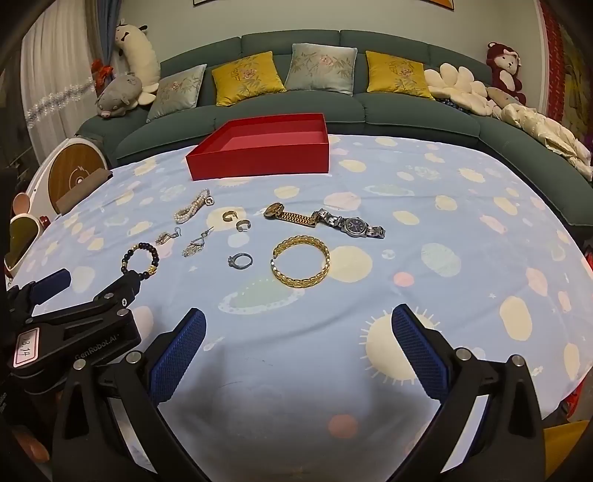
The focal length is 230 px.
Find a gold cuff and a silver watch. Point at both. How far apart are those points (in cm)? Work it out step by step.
Gold cuff: at (297, 240), depth ~ 23.8 cm
Silver watch: at (353, 226), depth ~ 24.2 cm
Difference in the image plane ~ 6.2 cm
Depth difference = 24.2 - 23.8 = 0.4 cm
Straight-line distance = sqrt(difference in the image plane**2 + depth difference**2) = sqrt(6.2**2 + 0.4**2) = 6.2 cm
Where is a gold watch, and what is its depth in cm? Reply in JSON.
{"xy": [274, 211], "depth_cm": 26.5}
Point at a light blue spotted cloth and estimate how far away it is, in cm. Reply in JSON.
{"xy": [299, 383], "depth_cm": 13.4}
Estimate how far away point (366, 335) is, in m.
0.156
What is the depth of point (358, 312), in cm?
17.2
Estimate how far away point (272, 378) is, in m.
0.138
